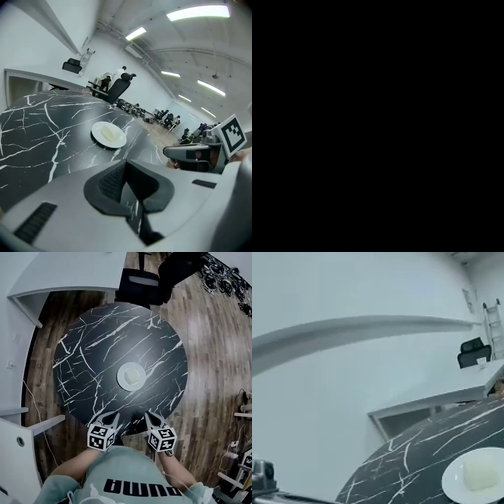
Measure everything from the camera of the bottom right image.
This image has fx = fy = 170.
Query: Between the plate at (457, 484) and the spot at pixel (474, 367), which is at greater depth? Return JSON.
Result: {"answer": "spot at pixel (474, 367)"}
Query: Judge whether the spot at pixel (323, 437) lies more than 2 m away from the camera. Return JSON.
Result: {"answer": false}
